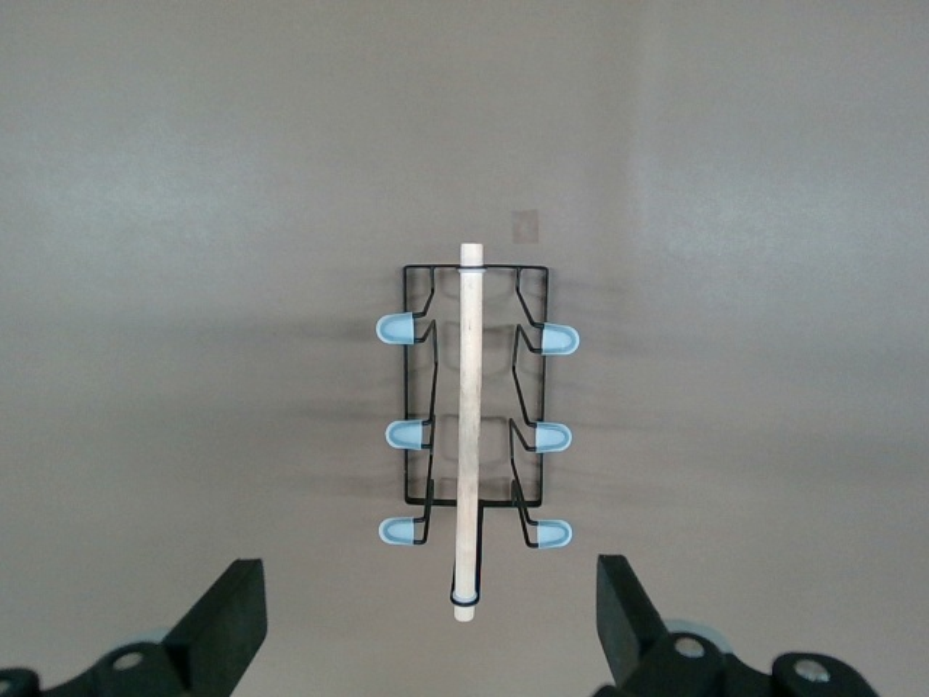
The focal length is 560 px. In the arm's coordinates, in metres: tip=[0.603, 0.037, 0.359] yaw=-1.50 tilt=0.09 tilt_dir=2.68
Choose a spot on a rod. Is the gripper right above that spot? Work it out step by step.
Rod: at (472, 253)
Where the gripper would land: (466, 402)
Error right in the picture ~ 0.005 m
Error up in the picture ~ 0.093 m
Picture right, in the arm's axes = (cos(yaw), sin(yaw)) = (cos(-1.50), sin(-1.50)) = (0.071, -0.997)
Picture up, in the arm's axes = (-sin(yaw), cos(yaw)) = (0.997, 0.071)
Move = error right * picture right + error up * picture up = 0.005 * (0.071, -0.997) + 0.093 * (0.997, 0.071) = (0.093, 0.002) m
Goal = tip + move = (0.603, 0.037) + (0.093, 0.002) = (0.696, 0.039) m
Length of the move = sqrt(0.093**2 + 0.002**2) = 0.093 m
Lined up (within 0.02 m)? 0.093 >= 0.02, so no
